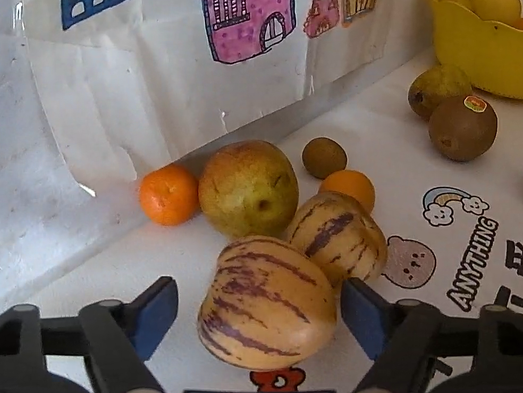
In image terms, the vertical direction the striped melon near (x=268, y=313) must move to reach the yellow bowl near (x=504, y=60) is up.
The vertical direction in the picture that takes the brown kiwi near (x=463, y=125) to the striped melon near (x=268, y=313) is down.
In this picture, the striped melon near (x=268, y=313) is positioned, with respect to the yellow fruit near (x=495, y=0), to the left.
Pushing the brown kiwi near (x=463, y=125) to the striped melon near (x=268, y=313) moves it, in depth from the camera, closer
